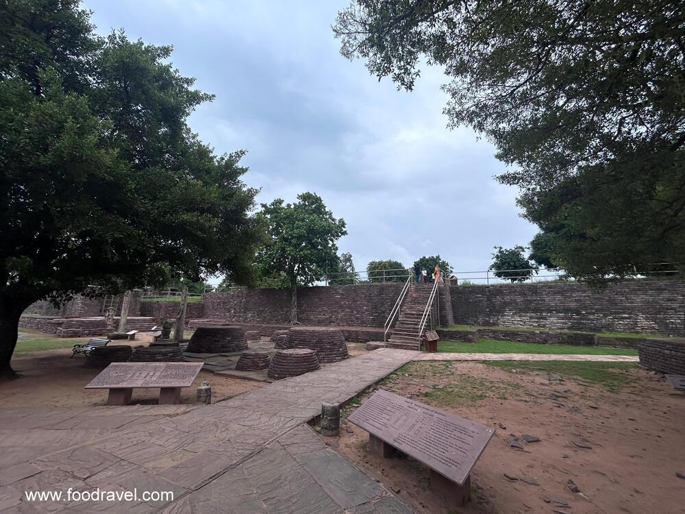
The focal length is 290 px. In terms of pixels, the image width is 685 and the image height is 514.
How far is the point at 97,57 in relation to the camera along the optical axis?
695cm

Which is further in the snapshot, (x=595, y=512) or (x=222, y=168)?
(x=222, y=168)

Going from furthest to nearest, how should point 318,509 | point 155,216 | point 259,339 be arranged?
point 259,339, point 155,216, point 318,509

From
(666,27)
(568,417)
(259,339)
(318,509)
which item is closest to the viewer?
(318,509)

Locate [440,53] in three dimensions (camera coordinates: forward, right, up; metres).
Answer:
(4.82, 1.60, 3.33)

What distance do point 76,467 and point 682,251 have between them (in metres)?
8.83

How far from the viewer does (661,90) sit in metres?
3.61

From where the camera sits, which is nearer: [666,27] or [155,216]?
[666,27]

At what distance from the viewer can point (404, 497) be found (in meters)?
2.62

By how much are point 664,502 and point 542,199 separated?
5.22 m

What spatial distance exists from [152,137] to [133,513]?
797 cm

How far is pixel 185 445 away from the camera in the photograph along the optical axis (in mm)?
3326

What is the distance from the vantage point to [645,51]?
318 centimetres

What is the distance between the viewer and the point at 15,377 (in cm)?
680

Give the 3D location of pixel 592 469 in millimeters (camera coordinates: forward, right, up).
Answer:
(3238, 2748, -2333)

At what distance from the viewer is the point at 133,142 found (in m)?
7.32

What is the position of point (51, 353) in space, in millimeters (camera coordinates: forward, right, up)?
(10352, -10229, -3410)

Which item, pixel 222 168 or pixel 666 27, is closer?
pixel 666 27

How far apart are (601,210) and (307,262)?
50.9 feet

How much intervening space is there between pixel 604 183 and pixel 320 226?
15007mm

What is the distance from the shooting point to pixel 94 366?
322 inches

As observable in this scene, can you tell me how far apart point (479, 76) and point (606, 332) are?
14851mm

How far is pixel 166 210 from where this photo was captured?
6512 mm
